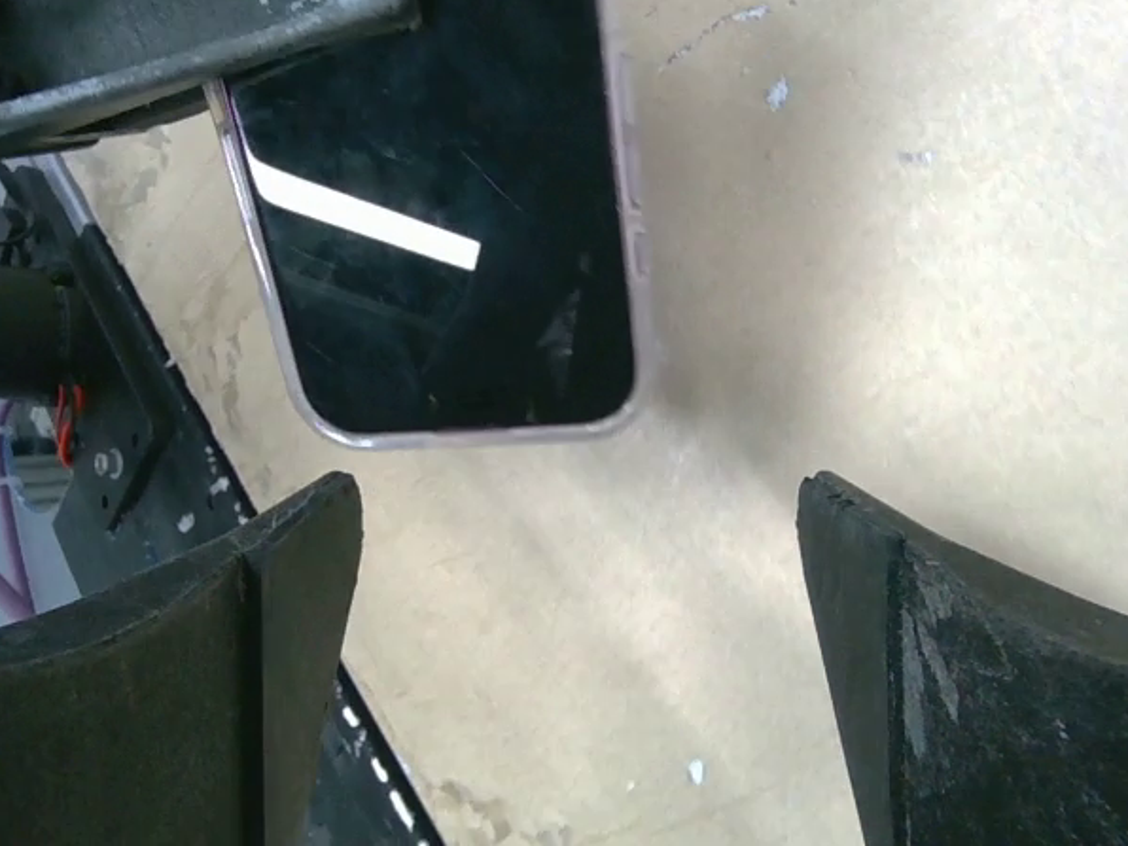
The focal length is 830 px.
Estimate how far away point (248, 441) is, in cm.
31.9
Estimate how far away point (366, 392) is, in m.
0.17
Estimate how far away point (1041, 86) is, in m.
0.16
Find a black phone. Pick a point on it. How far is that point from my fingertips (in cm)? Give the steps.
Where the fingertips would meet: at (580, 489), depth ≈ 15.0 cm
Black phone: at (424, 144), depth ≈ 14.4 cm
Ahead = object depth - fingertip depth = 14.4 - 15.0 = -0.6 cm
Right of the fingertips ≈ -2.7 cm
Down from the fingertips ≈ -6.1 cm
Distance = √(ahead² + right² + down²) = √((-0.6)² + (-2.7)² + (-6.1)²) = 6.7 cm
